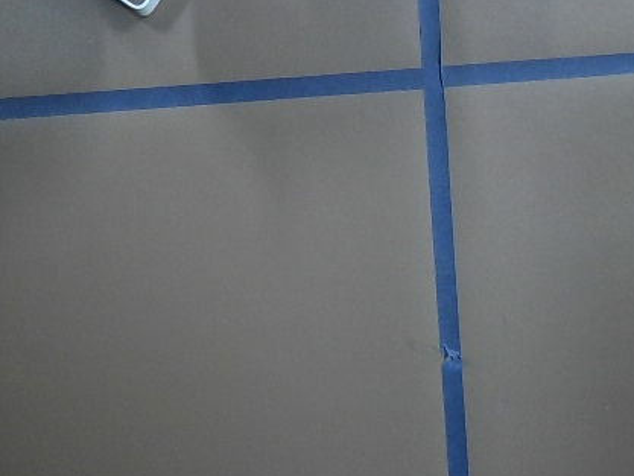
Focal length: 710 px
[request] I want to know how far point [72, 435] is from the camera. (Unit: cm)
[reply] 33.2
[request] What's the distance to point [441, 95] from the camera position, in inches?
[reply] 13.0
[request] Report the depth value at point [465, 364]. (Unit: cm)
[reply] 34.1
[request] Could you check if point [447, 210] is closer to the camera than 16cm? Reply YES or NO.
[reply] NO
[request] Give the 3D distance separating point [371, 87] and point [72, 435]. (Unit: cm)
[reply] 21.6
